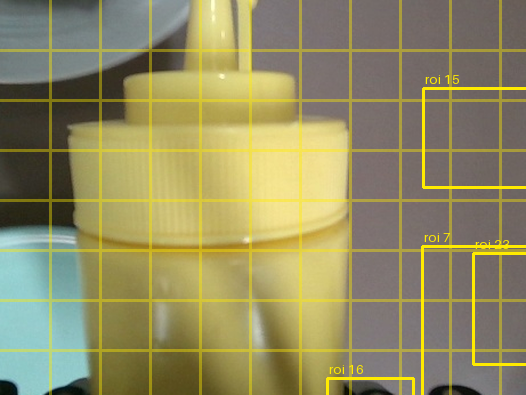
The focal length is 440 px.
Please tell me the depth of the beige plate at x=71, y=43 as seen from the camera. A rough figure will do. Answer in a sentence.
The camera sees the beige plate at x=71, y=43 at a depth of 18 centimetres.
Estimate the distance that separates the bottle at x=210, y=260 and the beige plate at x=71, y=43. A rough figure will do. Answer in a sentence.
The bottle at x=210, y=260 and the beige plate at x=71, y=43 are 15 centimetres apart.
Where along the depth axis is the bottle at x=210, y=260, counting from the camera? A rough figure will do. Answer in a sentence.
From the lens, the bottle at x=210, y=260 is about 7 centimetres away.
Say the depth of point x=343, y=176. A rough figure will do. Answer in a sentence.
In this image, the depth of point x=343, y=176 is roughly 11 centimetres.
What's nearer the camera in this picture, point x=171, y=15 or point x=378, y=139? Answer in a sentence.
From the camera's viewpoint, the closer of point x=171, y=15 and point x=378, y=139 is point x=171, y=15.
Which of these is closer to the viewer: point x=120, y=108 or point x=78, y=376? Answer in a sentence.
Looking at point x=120, y=108 and point x=78, y=376, what sits nearer the lens is point x=120, y=108.
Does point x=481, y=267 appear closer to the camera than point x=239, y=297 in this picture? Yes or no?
No
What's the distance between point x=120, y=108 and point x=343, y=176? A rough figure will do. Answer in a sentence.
Measured point to point, point x=120, y=108 and point x=343, y=176 are 15 centimetres apart.
